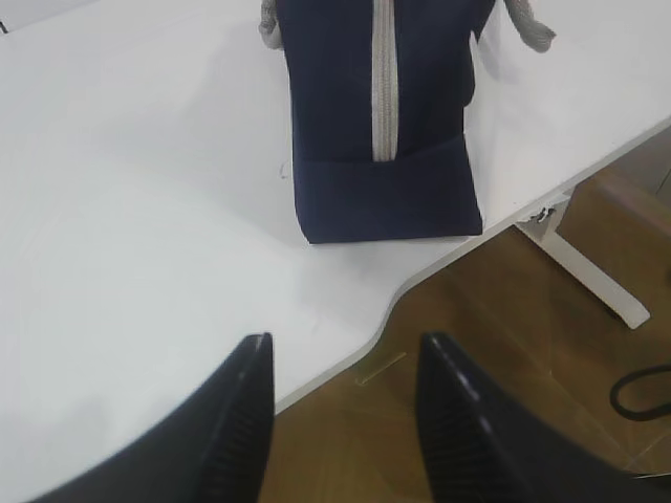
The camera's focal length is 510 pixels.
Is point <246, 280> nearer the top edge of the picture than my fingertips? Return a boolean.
True
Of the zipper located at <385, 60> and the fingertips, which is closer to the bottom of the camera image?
The fingertips
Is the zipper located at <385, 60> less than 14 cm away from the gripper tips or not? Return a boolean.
False
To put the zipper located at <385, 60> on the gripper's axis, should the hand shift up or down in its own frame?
Up
